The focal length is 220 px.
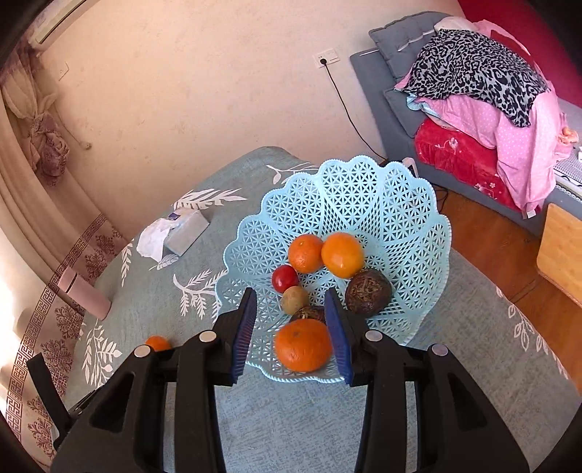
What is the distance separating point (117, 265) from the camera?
535 millimetres

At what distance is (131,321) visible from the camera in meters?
0.34

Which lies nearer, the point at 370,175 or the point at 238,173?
the point at 370,175

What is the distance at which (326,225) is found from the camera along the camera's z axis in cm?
25.8

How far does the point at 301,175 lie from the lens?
0.26 m

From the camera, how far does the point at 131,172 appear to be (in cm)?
91.9

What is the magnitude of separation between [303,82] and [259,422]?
137.3 centimetres

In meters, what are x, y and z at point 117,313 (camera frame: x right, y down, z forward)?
(-0.386, 0.168, 0.376)

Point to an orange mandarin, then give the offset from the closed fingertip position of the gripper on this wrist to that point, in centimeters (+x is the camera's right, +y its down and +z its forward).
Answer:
(304, 349), offset (0.9, 3.1, -0.4)

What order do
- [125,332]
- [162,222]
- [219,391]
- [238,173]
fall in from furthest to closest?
[238,173] → [162,222] → [125,332] → [219,391]

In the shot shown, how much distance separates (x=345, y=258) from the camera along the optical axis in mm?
186

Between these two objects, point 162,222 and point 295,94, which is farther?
point 295,94

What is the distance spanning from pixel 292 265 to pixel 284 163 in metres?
0.31

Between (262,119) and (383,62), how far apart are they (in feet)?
2.87

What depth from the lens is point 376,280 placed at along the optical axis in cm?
16.4

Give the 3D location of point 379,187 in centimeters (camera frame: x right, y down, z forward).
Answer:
(9.2, -5.2, 20.9)

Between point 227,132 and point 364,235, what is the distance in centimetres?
105.0

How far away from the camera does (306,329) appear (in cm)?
13.5
